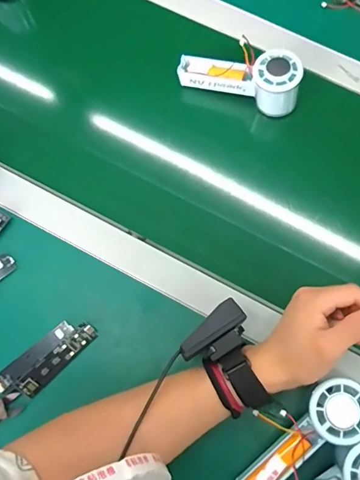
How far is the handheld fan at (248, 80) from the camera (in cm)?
50.9
